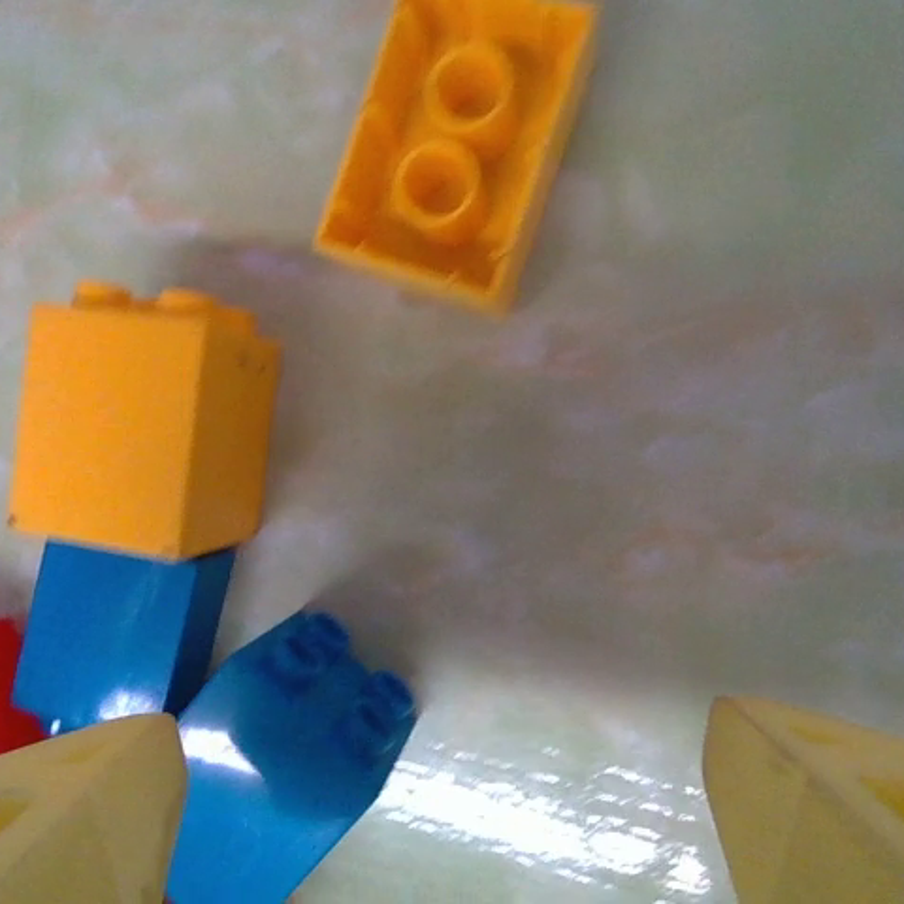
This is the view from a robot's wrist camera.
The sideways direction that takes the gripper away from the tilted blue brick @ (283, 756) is right.
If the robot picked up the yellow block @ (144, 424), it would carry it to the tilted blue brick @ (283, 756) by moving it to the right in the frame.
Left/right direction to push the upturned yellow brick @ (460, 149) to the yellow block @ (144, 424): left.
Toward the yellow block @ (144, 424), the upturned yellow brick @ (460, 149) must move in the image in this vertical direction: down.
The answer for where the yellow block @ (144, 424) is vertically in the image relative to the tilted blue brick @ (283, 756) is up.
